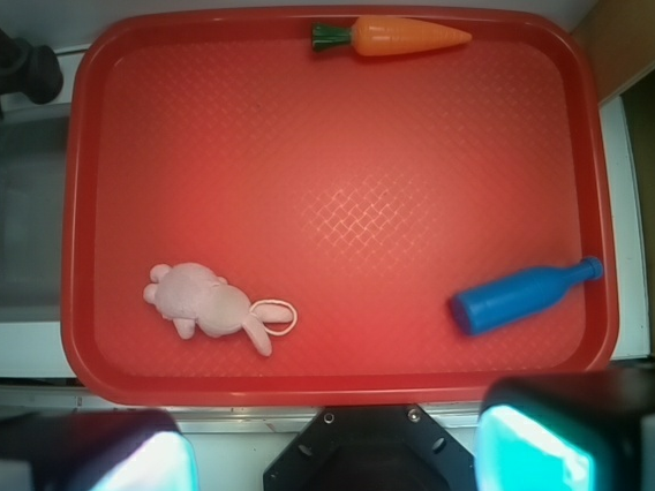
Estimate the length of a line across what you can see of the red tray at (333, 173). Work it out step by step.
Actual span ≈ 40.1 cm
Edge pixels: (65, 211), (608, 200)
Span in the image = √((608 - 65)² + (211 - 200)²) = 543 px
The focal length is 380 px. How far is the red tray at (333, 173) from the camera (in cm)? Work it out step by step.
Distance = focal length × actual span / span in the image = 380 × 40.1 / 543 = 28.1 cm
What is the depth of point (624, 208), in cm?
29.2
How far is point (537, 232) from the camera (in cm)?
28.4
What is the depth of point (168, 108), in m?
0.287
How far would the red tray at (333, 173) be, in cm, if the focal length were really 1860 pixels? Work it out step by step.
Distance = focal length × actual span / span in the image = 1860 × 40.1 / 543 = 137.4 cm
